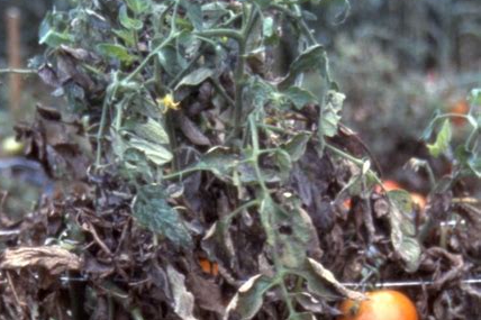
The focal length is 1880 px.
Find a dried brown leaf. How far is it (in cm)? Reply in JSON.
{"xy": [42, 259], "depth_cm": 161.0}
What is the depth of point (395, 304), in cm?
171.5
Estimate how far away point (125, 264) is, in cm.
164.5
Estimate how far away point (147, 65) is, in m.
1.677
